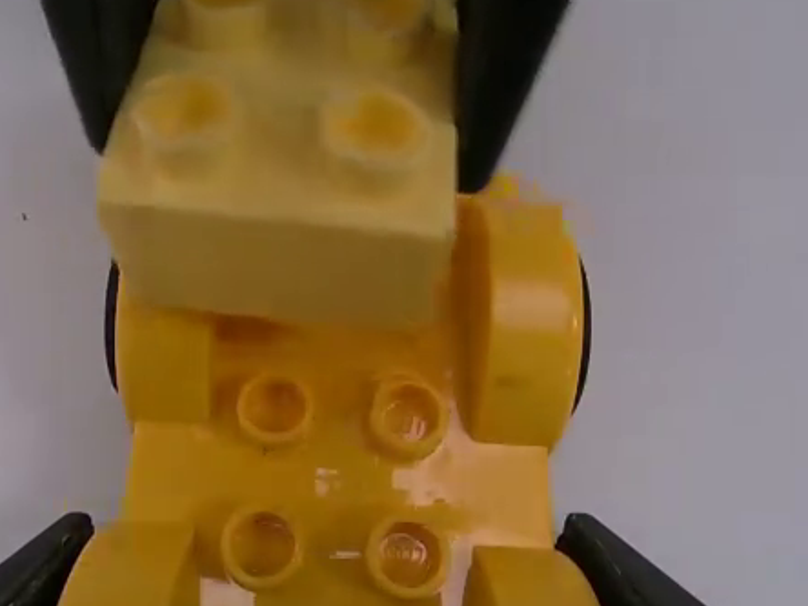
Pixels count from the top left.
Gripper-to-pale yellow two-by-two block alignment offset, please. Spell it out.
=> zero centimetres left; six centimetres up
